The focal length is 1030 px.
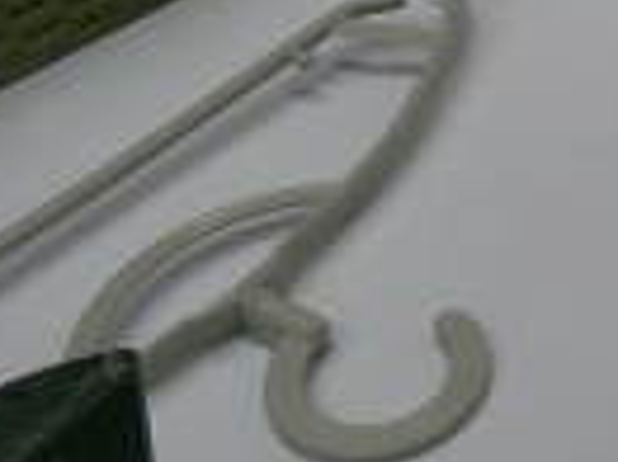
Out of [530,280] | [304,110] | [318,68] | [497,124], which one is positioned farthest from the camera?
[318,68]

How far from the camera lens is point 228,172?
1.343 feet

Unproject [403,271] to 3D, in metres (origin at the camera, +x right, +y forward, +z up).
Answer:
(0.031, 0.334, -0.013)

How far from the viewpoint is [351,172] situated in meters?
0.39

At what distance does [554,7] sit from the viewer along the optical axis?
459 millimetres

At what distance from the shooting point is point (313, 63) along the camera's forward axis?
0.47 metres

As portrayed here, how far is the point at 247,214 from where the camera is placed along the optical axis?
0.37m

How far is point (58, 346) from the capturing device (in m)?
0.35

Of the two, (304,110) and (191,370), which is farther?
(304,110)

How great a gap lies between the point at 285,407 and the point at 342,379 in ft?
0.06

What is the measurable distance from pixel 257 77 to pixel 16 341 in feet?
0.48

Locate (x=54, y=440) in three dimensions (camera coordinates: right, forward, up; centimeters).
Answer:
(-1.8, 8.0, -1.6)

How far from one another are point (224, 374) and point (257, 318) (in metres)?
0.02

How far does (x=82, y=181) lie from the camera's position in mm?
404

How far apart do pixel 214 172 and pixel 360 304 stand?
10.8 centimetres

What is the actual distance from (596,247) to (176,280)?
13.9cm

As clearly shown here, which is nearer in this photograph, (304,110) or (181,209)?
(181,209)

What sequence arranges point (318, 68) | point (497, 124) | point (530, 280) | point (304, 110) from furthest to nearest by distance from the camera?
1. point (318, 68)
2. point (304, 110)
3. point (497, 124)
4. point (530, 280)

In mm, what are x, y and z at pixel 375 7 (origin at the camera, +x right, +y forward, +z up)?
(30, 462, 97)

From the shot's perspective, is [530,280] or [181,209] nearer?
[530,280]

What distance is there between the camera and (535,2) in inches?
18.36

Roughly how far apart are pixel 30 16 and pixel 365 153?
0.640 feet

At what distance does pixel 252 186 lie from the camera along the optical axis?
0.40m
